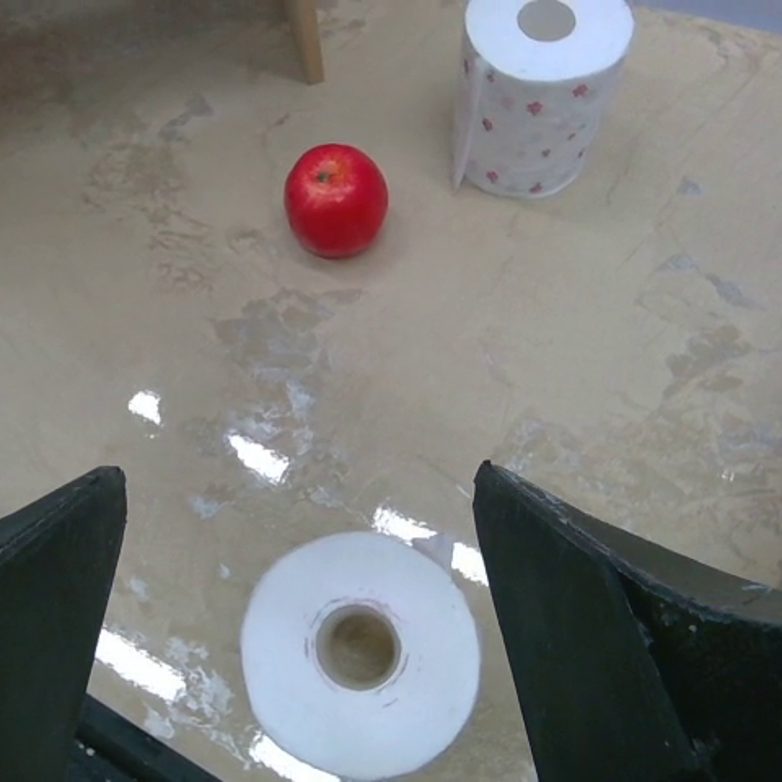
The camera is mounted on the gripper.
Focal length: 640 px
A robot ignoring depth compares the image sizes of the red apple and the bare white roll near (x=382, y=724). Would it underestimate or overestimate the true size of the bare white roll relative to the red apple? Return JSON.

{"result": "overestimate"}

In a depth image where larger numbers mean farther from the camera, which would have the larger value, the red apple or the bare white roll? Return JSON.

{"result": "the red apple"}

